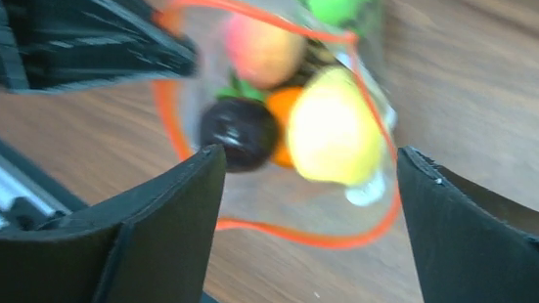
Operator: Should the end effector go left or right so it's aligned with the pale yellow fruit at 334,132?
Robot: Right for the pale yellow fruit at 334,132.
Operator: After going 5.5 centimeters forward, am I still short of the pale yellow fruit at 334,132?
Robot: yes
